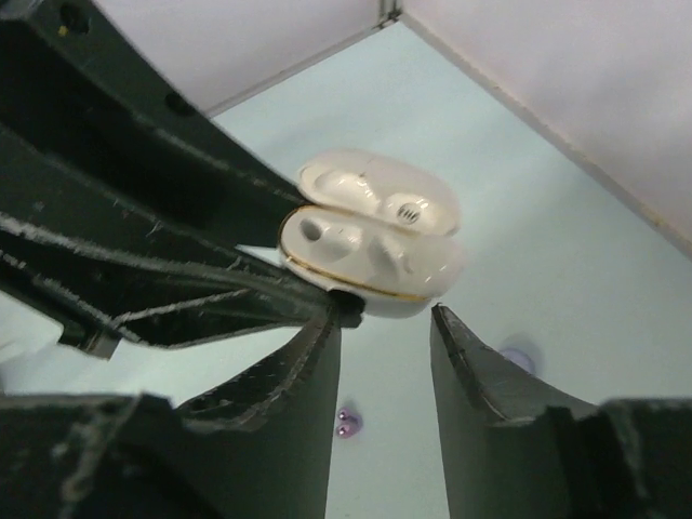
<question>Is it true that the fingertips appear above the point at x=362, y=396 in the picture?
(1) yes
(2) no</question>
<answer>1</answer>
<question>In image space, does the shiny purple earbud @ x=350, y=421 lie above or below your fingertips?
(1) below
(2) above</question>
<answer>1</answer>
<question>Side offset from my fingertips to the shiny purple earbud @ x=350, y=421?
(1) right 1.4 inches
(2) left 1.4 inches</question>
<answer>2</answer>
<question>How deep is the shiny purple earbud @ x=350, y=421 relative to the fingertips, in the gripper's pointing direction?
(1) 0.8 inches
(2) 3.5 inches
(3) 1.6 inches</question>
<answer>2</answer>
